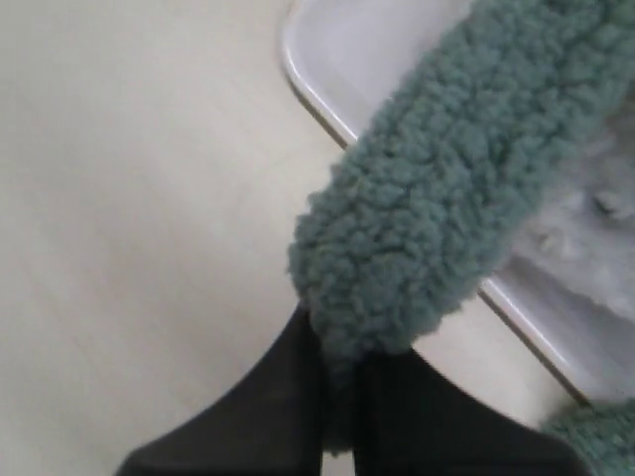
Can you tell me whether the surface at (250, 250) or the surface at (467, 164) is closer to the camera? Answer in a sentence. Comparing the surface at (250, 250) with the surface at (467, 164), the nearer to the camera is the surface at (467, 164).
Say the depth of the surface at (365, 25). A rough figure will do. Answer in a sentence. Measured from the camera, the surface at (365, 25) is 21 cm away.
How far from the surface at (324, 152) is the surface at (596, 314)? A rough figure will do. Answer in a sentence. The vector from the surface at (596, 314) to the surface at (324, 152) has a length of 13 cm.
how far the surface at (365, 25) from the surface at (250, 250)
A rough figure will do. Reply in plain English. Straight-line distance, the surface at (365, 25) to the surface at (250, 250): 11 cm.
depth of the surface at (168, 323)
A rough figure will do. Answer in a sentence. The distance between the camera and the surface at (168, 323) comes out to 19 cm.
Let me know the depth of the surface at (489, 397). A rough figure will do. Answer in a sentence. The photo places the surface at (489, 397) at a depth of 19 cm.
